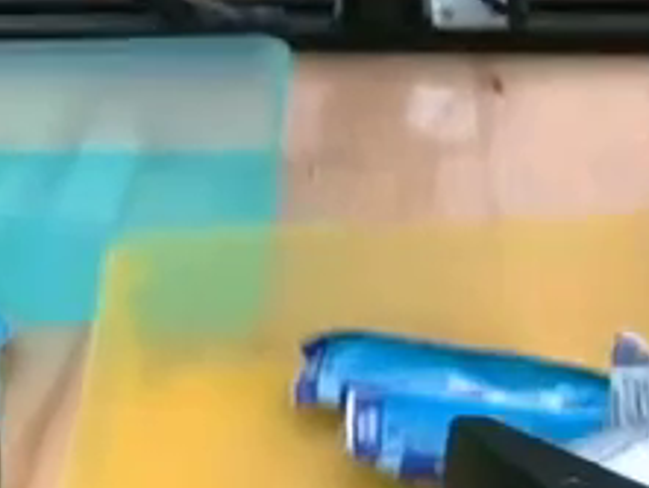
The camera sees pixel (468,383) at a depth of 14.7 inches.
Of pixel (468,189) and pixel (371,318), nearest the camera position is pixel (371,318).
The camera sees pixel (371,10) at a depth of 26.4 inches.
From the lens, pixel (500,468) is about 3.8 inches away.
